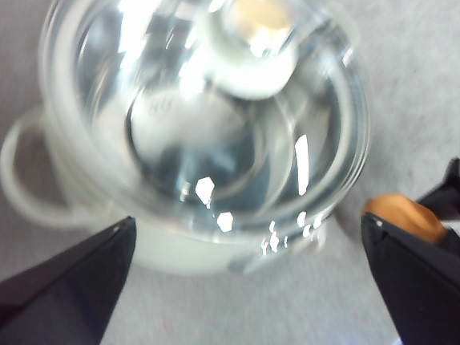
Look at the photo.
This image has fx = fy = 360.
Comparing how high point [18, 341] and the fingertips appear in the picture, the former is lower.
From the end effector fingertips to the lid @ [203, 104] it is 0.28 m.
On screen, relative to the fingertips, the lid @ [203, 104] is higher.
